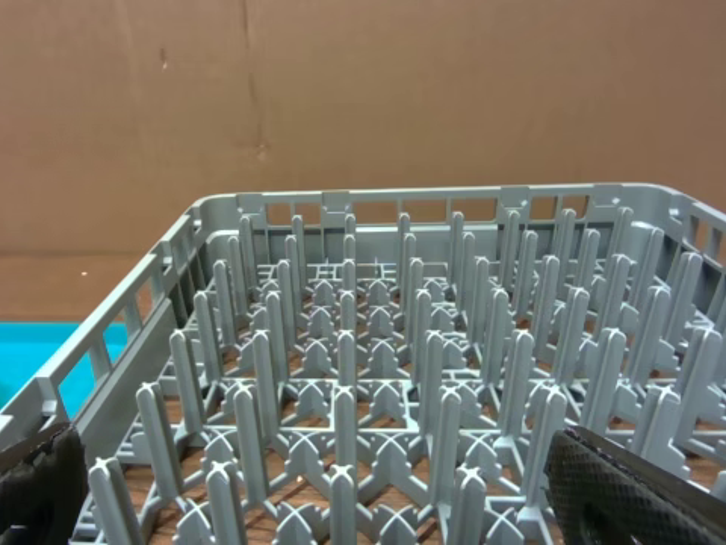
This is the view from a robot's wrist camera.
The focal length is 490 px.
* **lens-to-pixel x=73, y=143 distance (millimetres):** 578
* **depth reading for pixel x=527, y=135 (millimetres):** 567
* **distance camera to pixel x=286, y=297 (millimetres):** 466
* **pixel x=227, y=68 distance from lens (millimetres):** 539
* **spatial distance pixel x=73, y=143 to pixel x=527, y=135 (millimetres):** 544
* **estimated depth of pixel x=298, y=311 (millimetres):** 480
* **distance from camera to pixel x=604, y=152 (millimetres):** 574
* **viewer distance to pixel x=629, y=202 (millimetres):** 540
